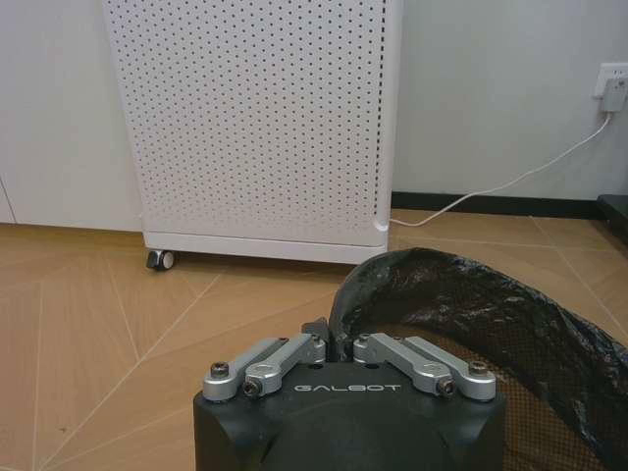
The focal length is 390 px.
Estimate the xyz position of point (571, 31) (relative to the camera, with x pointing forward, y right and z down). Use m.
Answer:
(0.991, 0.661, -0.546)

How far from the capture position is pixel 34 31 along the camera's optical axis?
771 millimetres

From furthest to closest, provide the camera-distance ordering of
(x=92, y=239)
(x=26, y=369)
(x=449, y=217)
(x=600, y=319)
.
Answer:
(x=449, y=217), (x=92, y=239), (x=600, y=319), (x=26, y=369)

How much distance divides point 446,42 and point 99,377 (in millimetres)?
1138

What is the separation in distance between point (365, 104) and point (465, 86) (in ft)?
1.918

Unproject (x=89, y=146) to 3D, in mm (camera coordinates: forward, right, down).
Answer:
(855, -507, -213)

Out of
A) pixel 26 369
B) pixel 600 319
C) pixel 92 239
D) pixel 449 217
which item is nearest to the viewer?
pixel 26 369

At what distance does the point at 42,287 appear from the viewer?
2.776ft

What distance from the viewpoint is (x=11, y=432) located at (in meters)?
0.513

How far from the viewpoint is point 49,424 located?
52.4 cm

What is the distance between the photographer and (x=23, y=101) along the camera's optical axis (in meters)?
0.844

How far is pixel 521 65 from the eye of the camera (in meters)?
1.045

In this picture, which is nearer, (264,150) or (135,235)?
(264,150)

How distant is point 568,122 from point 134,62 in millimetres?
1110

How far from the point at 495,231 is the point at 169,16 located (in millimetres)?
950

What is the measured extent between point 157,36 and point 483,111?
880 millimetres

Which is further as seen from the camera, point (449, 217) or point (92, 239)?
point (449, 217)

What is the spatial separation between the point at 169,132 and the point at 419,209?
810 millimetres

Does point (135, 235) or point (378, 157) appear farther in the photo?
point (135, 235)

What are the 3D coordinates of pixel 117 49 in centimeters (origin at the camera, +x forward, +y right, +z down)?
(72.2, -37.7, -36.5)

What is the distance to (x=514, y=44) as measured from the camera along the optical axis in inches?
40.56

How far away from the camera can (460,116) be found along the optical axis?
1.132 meters

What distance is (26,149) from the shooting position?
896 mm
